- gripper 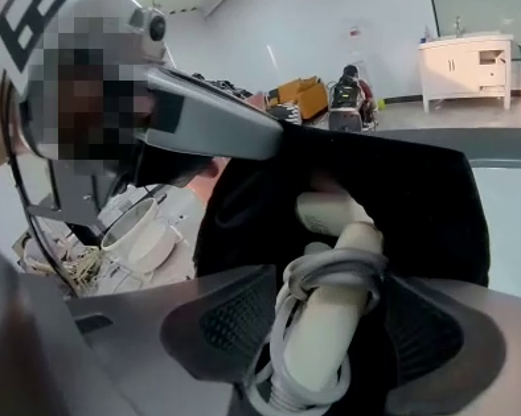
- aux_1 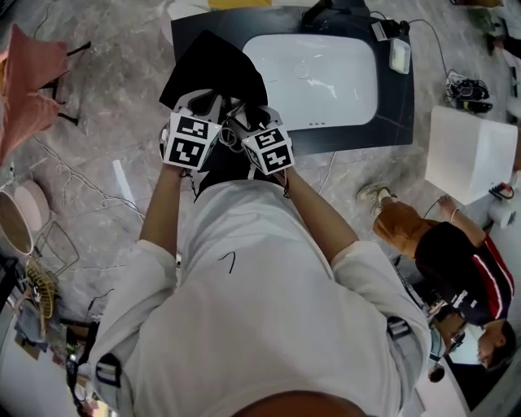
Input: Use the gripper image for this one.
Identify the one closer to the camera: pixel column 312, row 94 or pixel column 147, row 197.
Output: Pixel column 312, row 94 sits closer.
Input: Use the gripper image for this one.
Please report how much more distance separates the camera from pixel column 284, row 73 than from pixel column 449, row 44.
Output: Pixel column 284, row 73 is 213 cm farther back.
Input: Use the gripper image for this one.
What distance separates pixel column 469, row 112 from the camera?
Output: Roughly 116 cm.
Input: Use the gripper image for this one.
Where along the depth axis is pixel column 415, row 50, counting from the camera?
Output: I'd estimate 145 cm.
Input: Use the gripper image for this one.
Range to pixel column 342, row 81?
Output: I'd estimate 165 cm.
